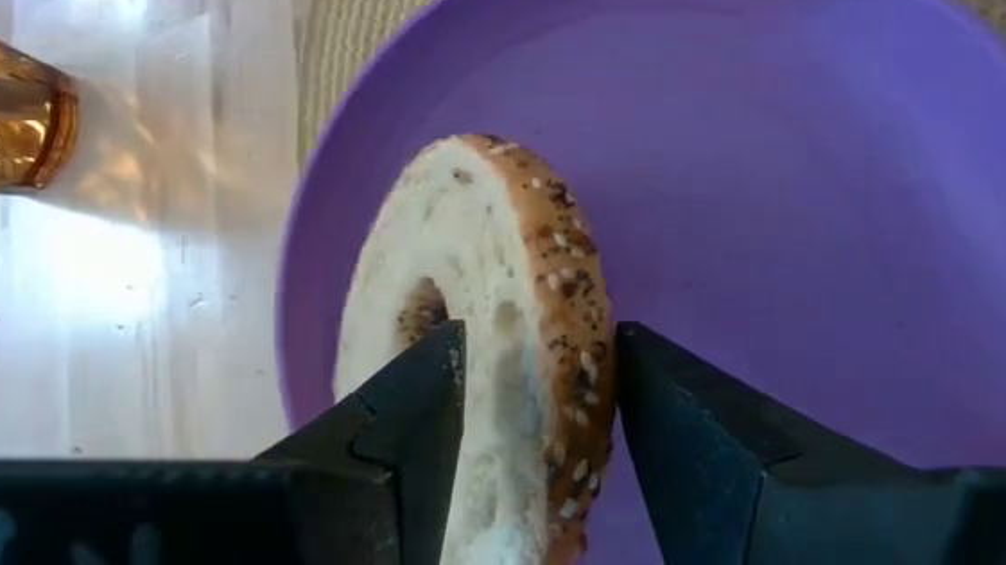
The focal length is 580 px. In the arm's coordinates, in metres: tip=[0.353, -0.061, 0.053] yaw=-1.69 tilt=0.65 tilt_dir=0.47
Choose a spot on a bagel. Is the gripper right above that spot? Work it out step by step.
Bagel: at (477, 253)
Where the gripper would land: (548, 348)
Gap right in the image ≈ -0.011 m
Gap up in the image ≈ 0.017 m
Image right, in the arm's axes = (cos(yaw), sin(yaw)) = (cos(-1.69), sin(-1.69)) = (-0.119, -0.993)
Image up, in the arm's axes = (-sin(yaw), cos(yaw)) = (0.993, -0.119)
Move = gap right · image right + gap up · image up = -0.011 · (-0.119, -0.993) + 0.017 · (0.993, -0.119) = (0.018, 0.009) m
New position = tip + move = (0.353, -0.061) + (0.018, 0.009) = (0.371, -0.052) m
Distance to move = √(0.018² + 0.009²) = 0.02012 m
Lined up (within 0.02 m)? 0.02012 ≥ 0.02, so no
